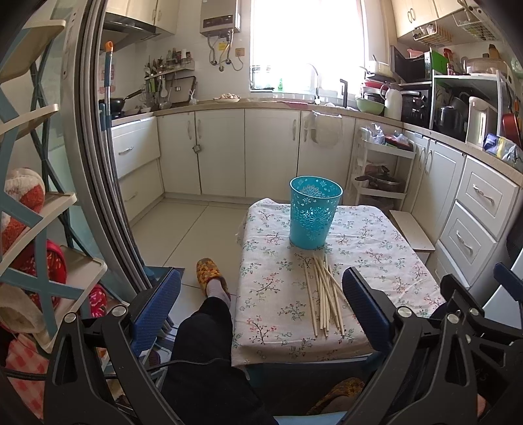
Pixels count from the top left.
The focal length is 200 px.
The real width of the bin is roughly 11cm.
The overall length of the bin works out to 19cm.
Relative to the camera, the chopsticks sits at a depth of 37cm.
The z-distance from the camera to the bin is 44cm.
